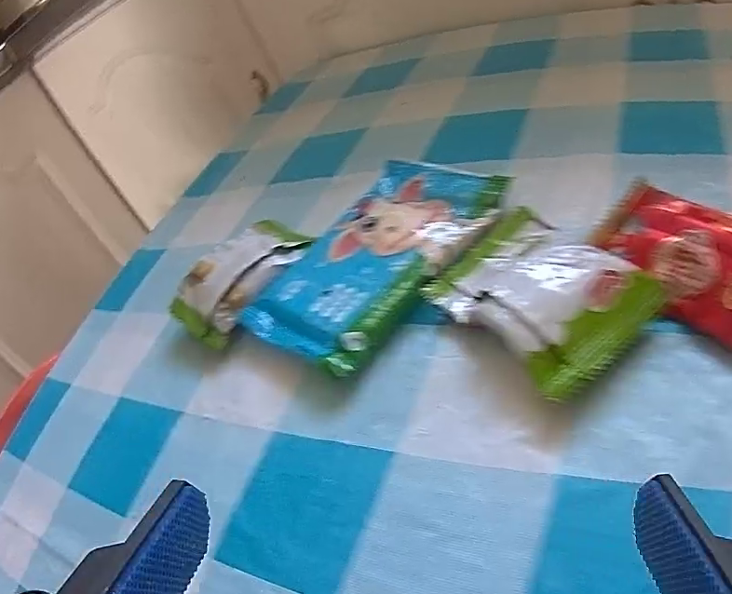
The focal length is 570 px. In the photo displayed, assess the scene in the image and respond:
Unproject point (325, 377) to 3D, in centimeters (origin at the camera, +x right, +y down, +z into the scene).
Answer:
(-1.6, 3.2, 22.9)

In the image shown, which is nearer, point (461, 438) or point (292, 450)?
point (461, 438)

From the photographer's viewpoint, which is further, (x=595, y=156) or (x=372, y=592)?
(x=595, y=156)

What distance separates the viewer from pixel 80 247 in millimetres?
834

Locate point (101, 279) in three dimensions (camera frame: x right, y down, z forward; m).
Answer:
(-0.436, -0.033, 0.871)

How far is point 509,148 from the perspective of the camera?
29.6 cm

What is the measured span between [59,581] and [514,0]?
512 millimetres

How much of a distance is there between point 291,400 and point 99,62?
2.161 feet

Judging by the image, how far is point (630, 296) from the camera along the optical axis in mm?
177

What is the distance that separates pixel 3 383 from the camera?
0.716 m

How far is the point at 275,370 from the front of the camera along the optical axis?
0.245 m

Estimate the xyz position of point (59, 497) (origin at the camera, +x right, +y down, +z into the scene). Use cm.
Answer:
(-15.7, 9.7, 24.7)

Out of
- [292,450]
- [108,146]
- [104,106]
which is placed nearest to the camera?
[292,450]

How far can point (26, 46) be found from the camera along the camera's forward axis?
65.6 centimetres

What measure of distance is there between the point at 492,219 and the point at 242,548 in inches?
6.73

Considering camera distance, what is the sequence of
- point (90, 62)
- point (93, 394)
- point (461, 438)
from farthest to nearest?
point (90, 62)
point (93, 394)
point (461, 438)

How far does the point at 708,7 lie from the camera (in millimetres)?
344

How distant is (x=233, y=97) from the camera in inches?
25.17

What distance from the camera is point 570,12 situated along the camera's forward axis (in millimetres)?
419

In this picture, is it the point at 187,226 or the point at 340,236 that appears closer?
the point at 340,236

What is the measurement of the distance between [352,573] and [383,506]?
0.082 feet

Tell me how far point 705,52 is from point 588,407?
275 millimetres

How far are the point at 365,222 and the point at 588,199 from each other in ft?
0.340
